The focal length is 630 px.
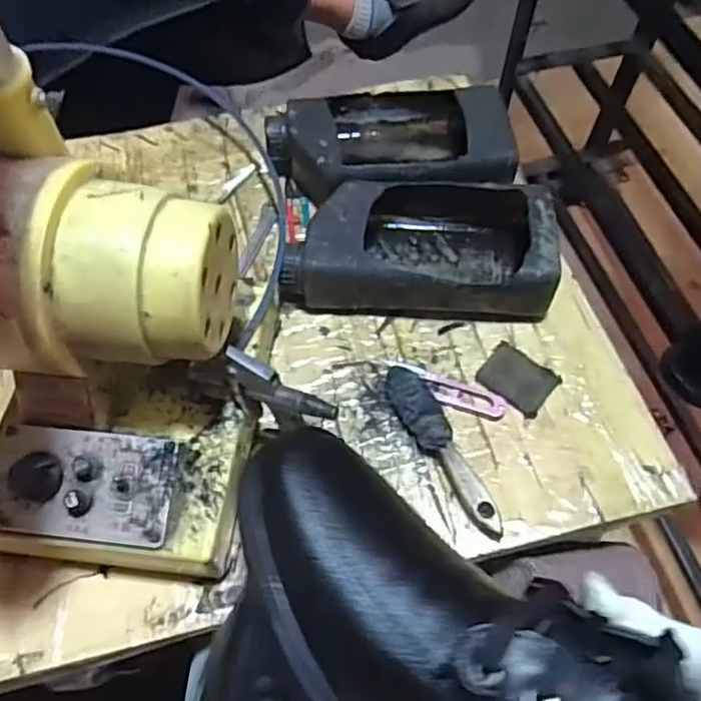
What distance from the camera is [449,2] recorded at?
3.099ft

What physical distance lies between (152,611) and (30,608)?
83 millimetres

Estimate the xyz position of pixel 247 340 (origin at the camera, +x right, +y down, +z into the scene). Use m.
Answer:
(-0.074, -0.007, 0.456)

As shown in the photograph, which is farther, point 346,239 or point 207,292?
point 346,239

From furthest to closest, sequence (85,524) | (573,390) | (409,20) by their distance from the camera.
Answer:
1. (409,20)
2. (573,390)
3. (85,524)

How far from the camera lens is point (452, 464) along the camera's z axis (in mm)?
454

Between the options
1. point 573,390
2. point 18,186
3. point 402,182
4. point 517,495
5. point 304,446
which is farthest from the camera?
point 402,182

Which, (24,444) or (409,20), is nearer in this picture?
(24,444)

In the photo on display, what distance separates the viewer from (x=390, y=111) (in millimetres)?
635

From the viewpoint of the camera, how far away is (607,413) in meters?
0.493

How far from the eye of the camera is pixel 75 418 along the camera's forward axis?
413 millimetres

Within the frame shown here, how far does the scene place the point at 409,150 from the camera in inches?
25.14

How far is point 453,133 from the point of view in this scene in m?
0.643

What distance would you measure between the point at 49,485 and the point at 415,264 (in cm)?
34.2

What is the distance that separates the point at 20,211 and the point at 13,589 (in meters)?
0.269

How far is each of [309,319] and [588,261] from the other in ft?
2.146

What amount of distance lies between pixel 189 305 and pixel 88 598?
9.27 inches

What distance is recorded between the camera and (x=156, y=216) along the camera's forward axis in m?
0.329

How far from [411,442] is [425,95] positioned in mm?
361

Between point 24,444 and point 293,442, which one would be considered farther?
point 24,444

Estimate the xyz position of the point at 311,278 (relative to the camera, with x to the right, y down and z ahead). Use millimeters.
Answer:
(-31, -57, 501)

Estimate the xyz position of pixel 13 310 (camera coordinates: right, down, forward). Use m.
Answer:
(-0.168, -0.020, 0.313)

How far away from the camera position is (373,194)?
0.532 m
